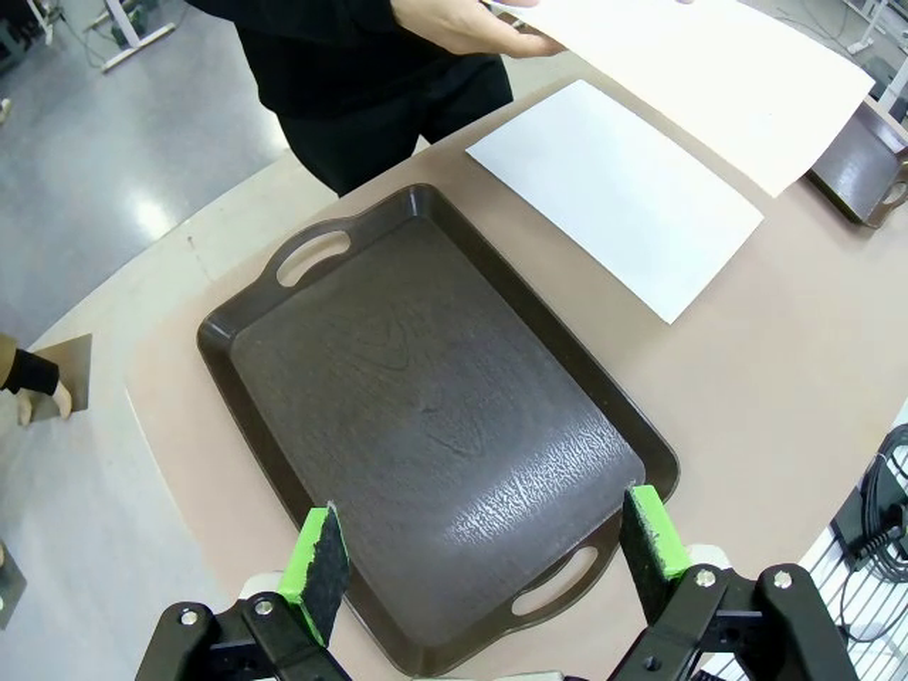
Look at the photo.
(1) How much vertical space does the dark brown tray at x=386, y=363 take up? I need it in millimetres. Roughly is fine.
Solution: 22 millimeters
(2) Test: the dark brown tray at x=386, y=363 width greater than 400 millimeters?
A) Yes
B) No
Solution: B
